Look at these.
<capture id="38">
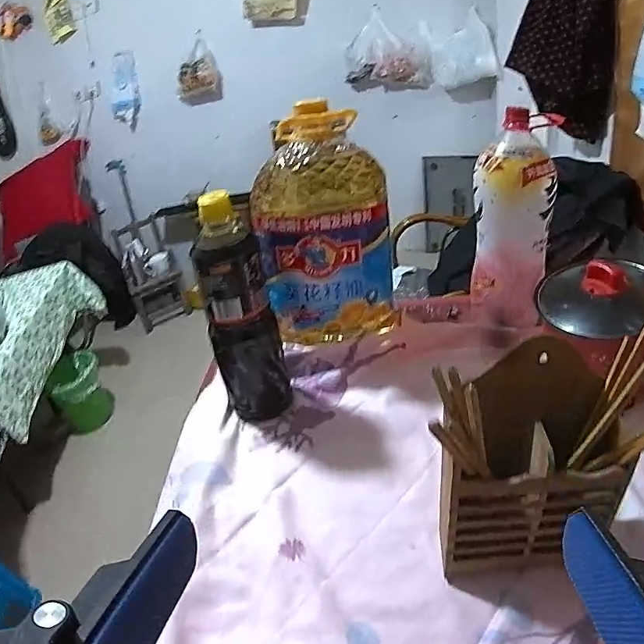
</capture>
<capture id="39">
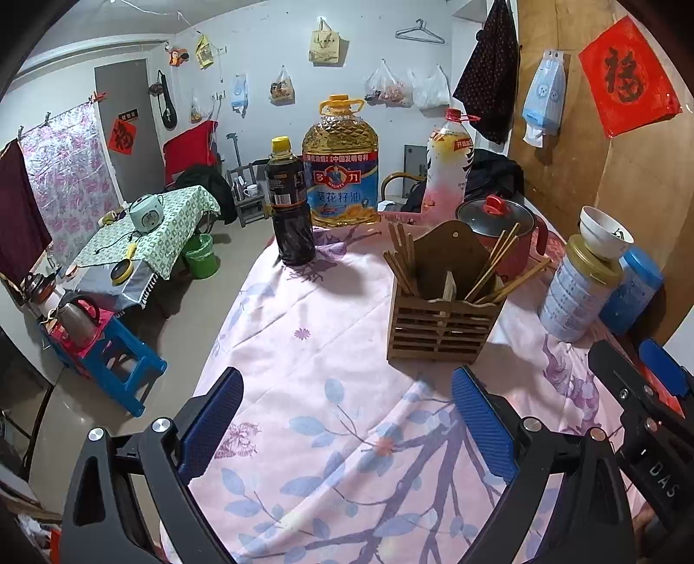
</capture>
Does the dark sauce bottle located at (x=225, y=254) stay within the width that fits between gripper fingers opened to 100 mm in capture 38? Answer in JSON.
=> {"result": true}
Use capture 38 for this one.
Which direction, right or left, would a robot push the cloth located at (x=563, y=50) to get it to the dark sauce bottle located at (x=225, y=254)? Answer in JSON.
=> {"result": "left"}
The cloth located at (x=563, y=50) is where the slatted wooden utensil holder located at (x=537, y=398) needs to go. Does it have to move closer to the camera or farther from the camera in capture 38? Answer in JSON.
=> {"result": "farther"}
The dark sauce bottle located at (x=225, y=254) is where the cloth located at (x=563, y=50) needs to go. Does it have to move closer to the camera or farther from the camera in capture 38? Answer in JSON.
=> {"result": "closer"}
